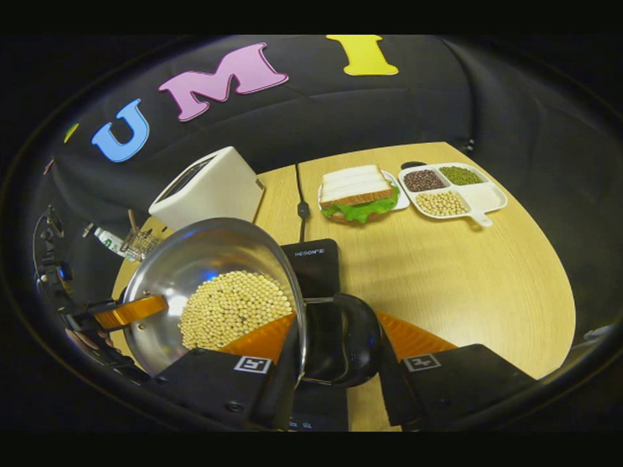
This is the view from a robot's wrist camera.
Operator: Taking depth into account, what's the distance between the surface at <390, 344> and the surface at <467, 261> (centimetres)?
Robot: The distance is about 17.4 cm.
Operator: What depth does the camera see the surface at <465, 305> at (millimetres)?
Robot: 141 mm.
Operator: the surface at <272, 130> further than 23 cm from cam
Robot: yep
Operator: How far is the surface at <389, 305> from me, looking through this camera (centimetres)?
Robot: 17.8 cm from the camera.
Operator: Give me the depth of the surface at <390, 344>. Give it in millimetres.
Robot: 79 mm.
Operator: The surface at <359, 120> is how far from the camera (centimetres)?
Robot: Roughly 45.9 cm.
